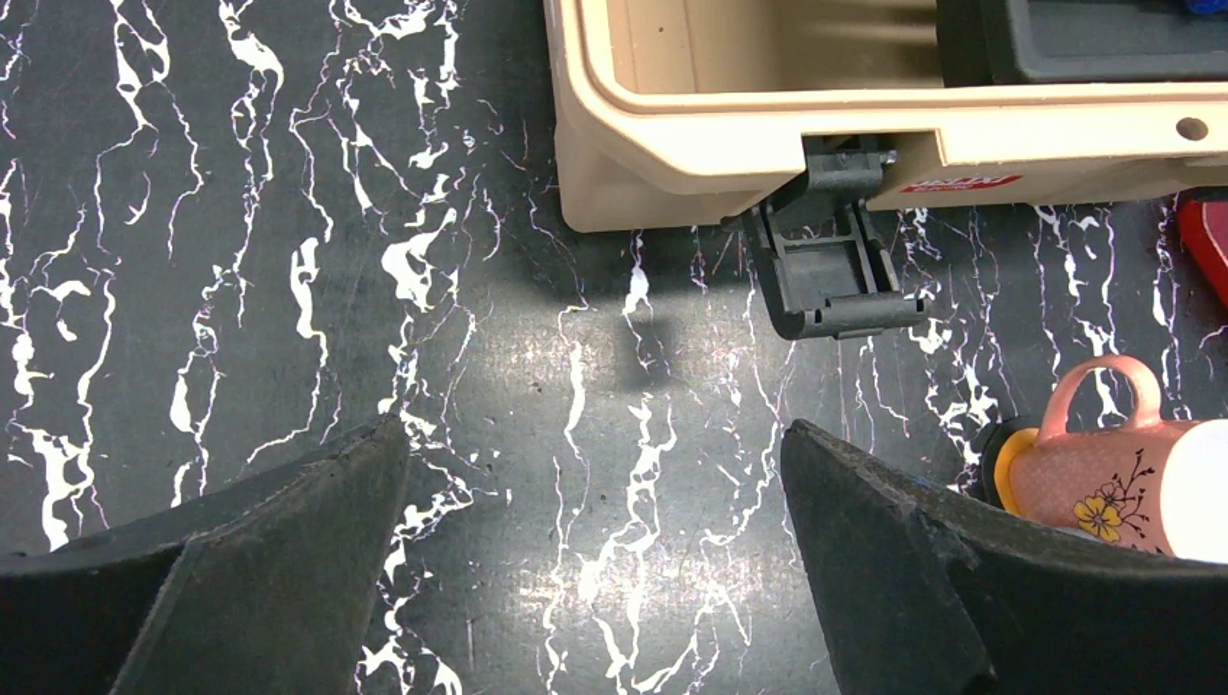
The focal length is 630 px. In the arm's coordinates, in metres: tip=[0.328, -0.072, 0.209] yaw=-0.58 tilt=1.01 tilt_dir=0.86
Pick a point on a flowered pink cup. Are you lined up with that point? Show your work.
Flowered pink cup: at (1127, 484)
Where the gripper would land if lowered straight down: (526, 428)
Offset right in the picture ≈ 0.282 m
Offset up in the picture ≈ -0.028 m
Picture right, in the arm's axes = (cos(yaw), sin(yaw)) = (cos(-0.58), sin(-0.58)) = (0.836, -0.548)
Picture up, in the arm's axes = (-sin(yaw), cos(yaw)) = (0.548, 0.836)
Move = offset right * picture right + offset up * picture up = 0.282 * (0.836, -0.548) + (-0.028) * (0.548, 0.836) = (0.220, -0.178) m
Goal = tip + move = (0.328, -0.072) + (0.220, -0.178) = (0.548, -0.250) m
Distance to move = sqrt(0.220^2 + (-0.178)^2) = 0.283 m
Lined up (within 0.02 m)? 0.283 >= 0.02, so no
